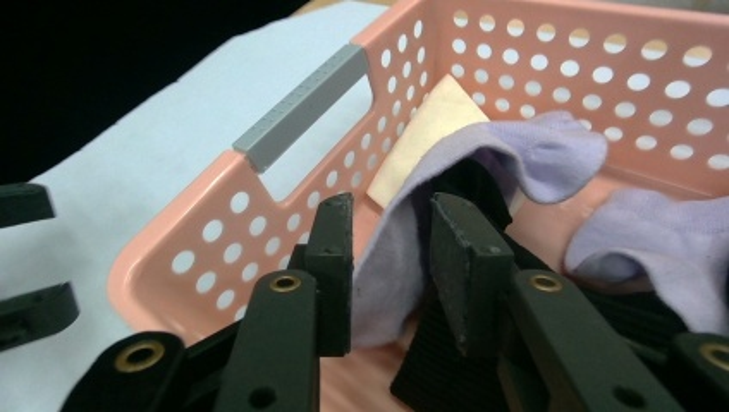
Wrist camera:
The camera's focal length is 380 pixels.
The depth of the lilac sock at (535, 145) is 0.149 m.
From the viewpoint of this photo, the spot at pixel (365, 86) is 0.292 m away.
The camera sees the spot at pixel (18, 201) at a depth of 0.203 m.
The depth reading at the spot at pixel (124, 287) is 0.116 m.
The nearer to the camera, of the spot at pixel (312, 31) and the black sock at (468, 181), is the black sock at (468, 181).
